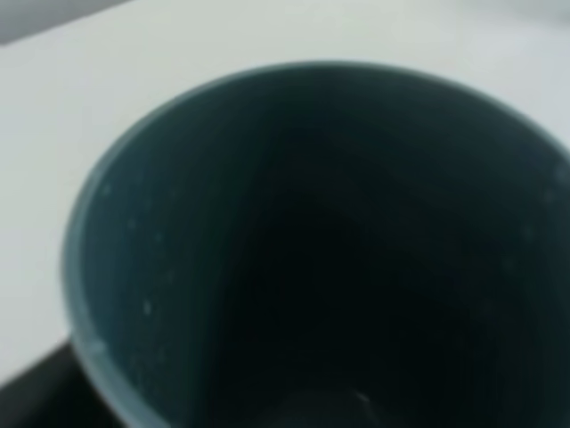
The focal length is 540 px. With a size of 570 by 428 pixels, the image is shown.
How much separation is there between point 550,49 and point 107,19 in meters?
0.172

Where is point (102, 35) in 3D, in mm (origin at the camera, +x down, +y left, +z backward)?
(-66, 68, -207)

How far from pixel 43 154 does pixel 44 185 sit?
12 mm

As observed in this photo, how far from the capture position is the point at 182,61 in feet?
0.647

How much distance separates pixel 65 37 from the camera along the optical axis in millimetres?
206

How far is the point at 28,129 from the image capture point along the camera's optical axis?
0.568 feet

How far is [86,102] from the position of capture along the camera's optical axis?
0.595 ft

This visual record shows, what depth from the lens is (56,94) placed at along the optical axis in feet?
0.602

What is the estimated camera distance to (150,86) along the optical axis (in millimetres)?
187

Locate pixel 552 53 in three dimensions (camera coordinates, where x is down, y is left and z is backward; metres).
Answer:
(-0.059, -0.101, -0.206)

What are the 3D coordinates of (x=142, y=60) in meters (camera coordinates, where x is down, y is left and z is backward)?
(-0.054, 0.051, -0.196)

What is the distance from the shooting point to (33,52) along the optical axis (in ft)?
0.654

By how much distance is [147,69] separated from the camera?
0.193 meters

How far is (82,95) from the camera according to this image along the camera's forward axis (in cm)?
18.3
